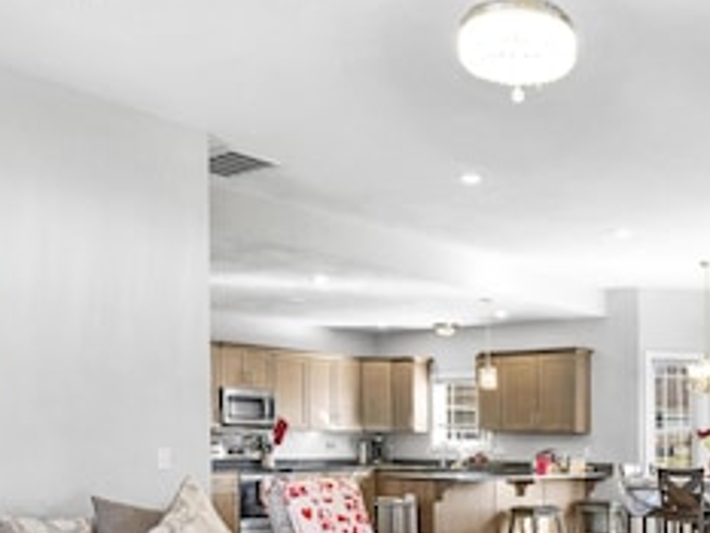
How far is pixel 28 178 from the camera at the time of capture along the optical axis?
4996 mm

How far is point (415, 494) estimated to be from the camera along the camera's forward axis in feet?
27.7

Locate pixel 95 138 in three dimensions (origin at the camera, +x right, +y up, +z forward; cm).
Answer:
(-123, 59, 523)

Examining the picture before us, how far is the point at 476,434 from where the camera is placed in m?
11.5

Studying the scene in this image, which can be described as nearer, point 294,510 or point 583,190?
point 294,510

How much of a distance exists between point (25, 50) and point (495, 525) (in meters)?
5.69

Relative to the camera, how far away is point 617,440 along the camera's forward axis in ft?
31.5

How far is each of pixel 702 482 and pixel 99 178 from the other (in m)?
5.28

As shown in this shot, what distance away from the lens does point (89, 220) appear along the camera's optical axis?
5.18 meters

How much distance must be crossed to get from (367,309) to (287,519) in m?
5.13

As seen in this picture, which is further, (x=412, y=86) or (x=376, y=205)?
(x=376, y=205)

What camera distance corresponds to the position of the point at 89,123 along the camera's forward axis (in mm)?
5221

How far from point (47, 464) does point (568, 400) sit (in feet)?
20.8

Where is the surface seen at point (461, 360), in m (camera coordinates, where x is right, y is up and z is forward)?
(1.32, -1.16, 11.51)

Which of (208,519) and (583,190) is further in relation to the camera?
(583,190)

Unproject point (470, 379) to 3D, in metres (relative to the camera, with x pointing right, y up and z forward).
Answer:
(1.43, -1.38, 11.49)

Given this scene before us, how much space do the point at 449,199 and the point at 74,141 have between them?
2493 millimetres

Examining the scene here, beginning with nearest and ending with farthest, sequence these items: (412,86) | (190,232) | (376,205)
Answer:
(412,86) → (190,232) → (376,205)

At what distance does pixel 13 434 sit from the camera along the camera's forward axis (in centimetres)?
474

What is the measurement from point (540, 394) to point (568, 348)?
591 millimetres

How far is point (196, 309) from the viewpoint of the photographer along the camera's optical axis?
5.55 metres

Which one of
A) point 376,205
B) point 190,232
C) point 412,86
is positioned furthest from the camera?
point 376,205

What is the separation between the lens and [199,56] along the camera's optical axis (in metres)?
4.56
